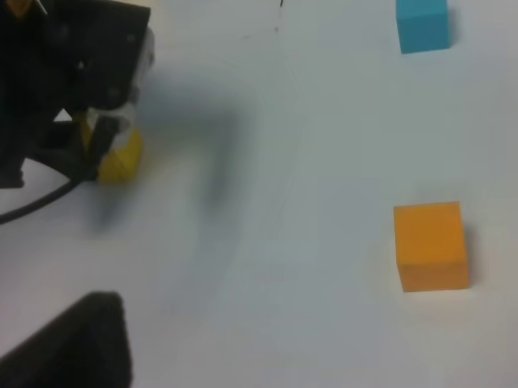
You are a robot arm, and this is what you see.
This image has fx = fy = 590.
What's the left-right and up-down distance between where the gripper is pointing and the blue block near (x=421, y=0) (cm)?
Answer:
right 8.2 centimeters and up 1.3 centimeters
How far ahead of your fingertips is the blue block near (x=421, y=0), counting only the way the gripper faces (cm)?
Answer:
39.0 centimeters
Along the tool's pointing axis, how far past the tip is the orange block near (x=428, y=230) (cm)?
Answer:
21.7 centimeters
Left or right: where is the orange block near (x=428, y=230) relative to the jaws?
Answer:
right
